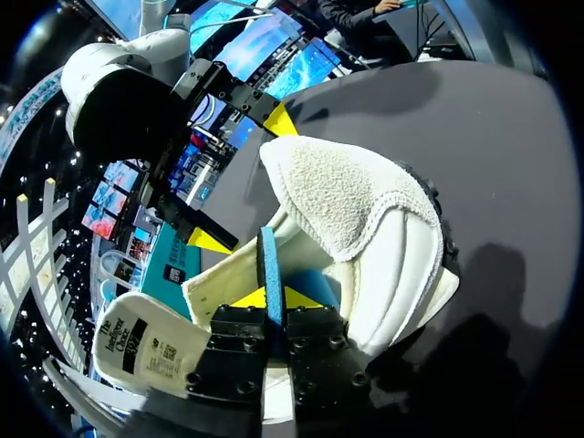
What distance is point <149, 232> from the camera at? Answer in a sentence. -> Seen from the camera, point <149, 232> lies at a depth of 4.175 metres.
If I'm looking through this camera, how far away is point <284, 117>? Answer in a sentence. -> Point <284, 117> appears at a camera distance of 0.112 metres.
Guess how far point <253, 259> is from the lens. Answer in a sentence. -> The estimated depth of point <253, 259> from the camera is 0.122 metres.
Find the difference in distance from the camera, point <255, 75> versus point <207, 225>. Answer in a sentence. -> From the viewpoint, point <255, 75> is farther than point <207, 225> by approximately 1.764 metres.
how about point <127, 171>, is it farther than 8 metres from the camera -> No.
Tell me how far into the scene point <220, 297> sits, measured from the camera. Answer in a sentence. -> Point <220, 297> sits 0.114 metres from the camera.
